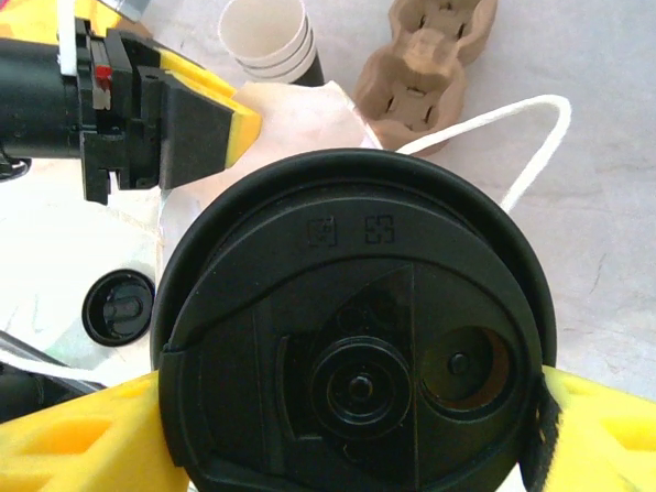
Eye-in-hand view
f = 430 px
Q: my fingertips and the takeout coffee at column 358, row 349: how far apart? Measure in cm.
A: Something like 2.5cm.
